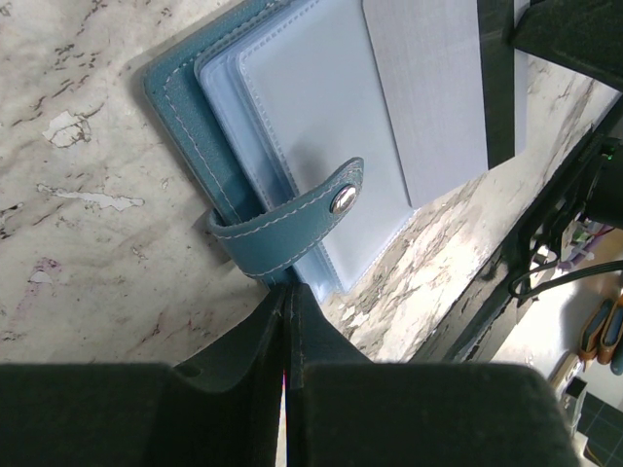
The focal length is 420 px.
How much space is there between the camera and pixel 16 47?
0.080 metres

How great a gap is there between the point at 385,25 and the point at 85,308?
11.6 centimetres

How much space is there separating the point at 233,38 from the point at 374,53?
0.048 metres

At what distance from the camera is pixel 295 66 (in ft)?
0.362

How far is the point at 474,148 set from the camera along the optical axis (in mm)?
165

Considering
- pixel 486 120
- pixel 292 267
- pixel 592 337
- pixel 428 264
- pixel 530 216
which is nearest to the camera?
pixel 292 267

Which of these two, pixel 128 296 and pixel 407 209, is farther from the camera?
pixel 407 209

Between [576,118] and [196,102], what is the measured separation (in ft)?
0.941

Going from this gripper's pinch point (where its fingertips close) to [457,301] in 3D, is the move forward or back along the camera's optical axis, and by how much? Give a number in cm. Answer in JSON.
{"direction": "forward", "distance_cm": 12.2}

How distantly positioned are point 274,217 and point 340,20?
0.057m

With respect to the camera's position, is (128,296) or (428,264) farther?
(428,264)

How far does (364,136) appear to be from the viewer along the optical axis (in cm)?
13.8

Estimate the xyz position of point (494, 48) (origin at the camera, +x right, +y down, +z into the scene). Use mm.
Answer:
(62, -63, 144)

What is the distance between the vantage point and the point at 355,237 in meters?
0.151

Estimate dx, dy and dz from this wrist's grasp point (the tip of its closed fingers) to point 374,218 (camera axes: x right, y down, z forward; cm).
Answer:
(3.1, -2.6, 0.6)

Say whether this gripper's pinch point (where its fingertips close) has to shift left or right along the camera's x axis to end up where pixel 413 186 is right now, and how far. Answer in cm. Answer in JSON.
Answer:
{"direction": "right", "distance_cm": 4.8}

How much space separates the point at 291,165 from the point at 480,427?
3.79 inches

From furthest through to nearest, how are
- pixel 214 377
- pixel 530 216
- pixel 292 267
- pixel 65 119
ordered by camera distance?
pixel 530 216 > pixel 292 267 > pixel 65 119 > pixel 214 377

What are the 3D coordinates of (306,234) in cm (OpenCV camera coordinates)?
(-0.2, 0.0, 11.7)

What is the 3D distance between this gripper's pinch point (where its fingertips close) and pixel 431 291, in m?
0.118

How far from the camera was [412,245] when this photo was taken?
206mm

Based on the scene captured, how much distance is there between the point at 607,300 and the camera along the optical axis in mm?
621

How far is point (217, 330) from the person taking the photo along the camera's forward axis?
0.141m

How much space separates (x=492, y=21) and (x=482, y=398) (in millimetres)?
141

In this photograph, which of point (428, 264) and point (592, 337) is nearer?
point (428, 264)

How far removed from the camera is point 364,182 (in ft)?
0.475

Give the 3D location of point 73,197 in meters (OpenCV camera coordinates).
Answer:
(-0.055, -0.008, 0.096)
